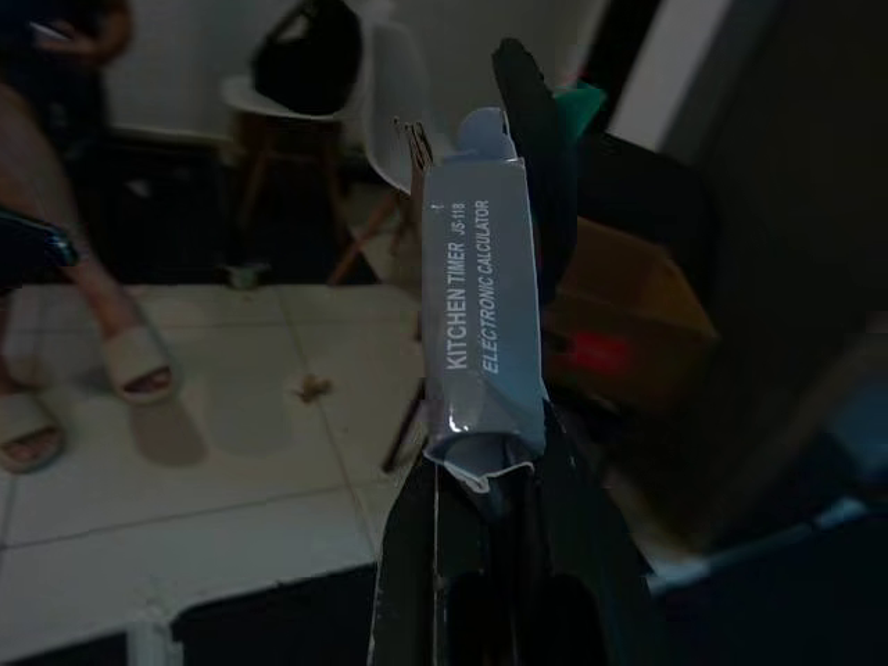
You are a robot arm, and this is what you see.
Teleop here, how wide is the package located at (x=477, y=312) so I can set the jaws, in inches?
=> 0.7in.
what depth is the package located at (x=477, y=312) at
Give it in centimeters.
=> 8.7cm.
